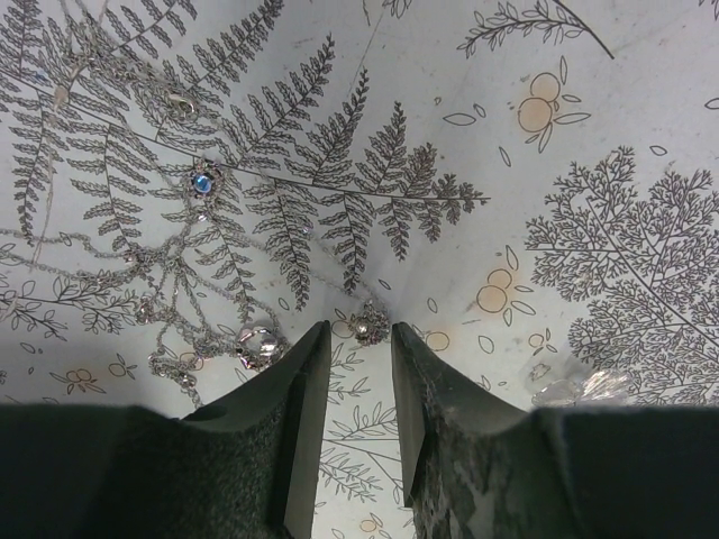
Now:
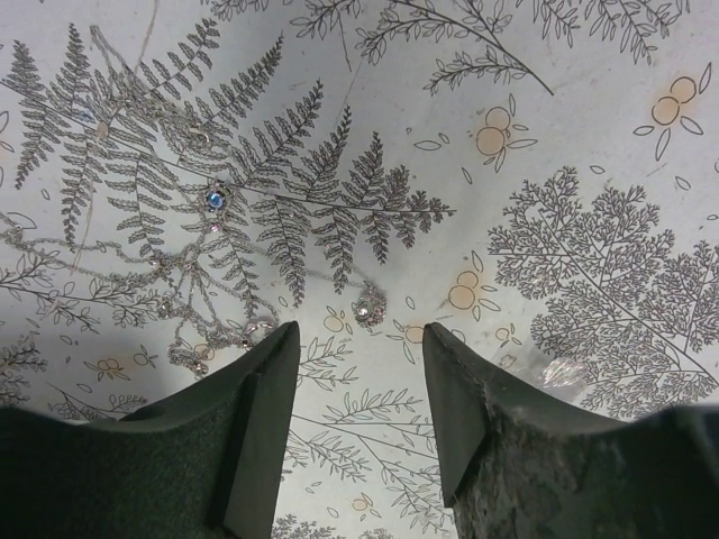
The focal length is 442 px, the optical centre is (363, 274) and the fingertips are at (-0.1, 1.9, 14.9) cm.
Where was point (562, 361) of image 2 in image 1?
[605, 371]
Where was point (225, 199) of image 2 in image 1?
[214, 182]
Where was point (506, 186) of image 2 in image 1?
[550, 170]
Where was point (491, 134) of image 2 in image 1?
[536, 106]
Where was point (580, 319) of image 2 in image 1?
[625, 324]
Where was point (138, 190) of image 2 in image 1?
[108, 171]
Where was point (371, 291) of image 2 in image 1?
[387, 292]
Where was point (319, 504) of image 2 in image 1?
[323, 526]
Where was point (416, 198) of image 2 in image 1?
[443, 183]
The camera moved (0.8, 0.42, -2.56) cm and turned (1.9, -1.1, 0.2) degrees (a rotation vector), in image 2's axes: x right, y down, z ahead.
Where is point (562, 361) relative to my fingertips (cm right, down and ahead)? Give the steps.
Match in image 1: (605, 371)
Lens distortion: small
With the camera's turn undone = (605, 371) rotated by (-1.9, 1.1, -0.2) degrees = (618, 387)
Shift in x = 618 - 562 = 56 px
Pixels from centre = 618 - 363 = 255 px
Depth = (focal length * move right - pixels from centre * move ahead) / shift = (442 * 0.8 - 255 * (-2.56)) / 56 = (353.6 - (-652.8)) / 56 = 1006.4 / 56 = 18.0 cm
Right of the camera = (x - centre x) * depth / focal length = (562 - 363) * 18.0 / 442 = 8.1 cm
Down from the camera = (y - centre y) * depth / focal length = (361 - 274) * 18.0 / 442 = 3.5 cm
Offset = (right, down, depth) - fingertips = (8.1, 3.5, 18.0) - (-0.1, 1.9, 14.9) = (8.2, 1.6, 3.1) cm
Would closing now pinch that exact spot? no
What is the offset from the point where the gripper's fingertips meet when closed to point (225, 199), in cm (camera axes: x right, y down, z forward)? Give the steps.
Match in image 1: (214, 182)
Lens distortion: small
With the camera's turn undone = (214, 182) rotated by (-1.9, 1.1, -0.2) degrees = (224, 198)
Shift in x = 224 - 225 = -1 px, too small to triangulate
Depth ~ 15.9 cm
Right of the camera = (x - centre x) * depth / focal length = (225 - 363) * 15.9 / 442 = -5.0 cm
Down from the camera = (y - centre y) * depth / focal length = (199 - 274) * 15.9 / 442 = -2.7 cm
Offset = (right, down, depth) - fingertips = (-5.0, -2.7, 15.9) - (-0.1, 1.9, 14.9) = (-4.9, -4.6, 1.0) cm
Would closing now pinch that exact spot? no
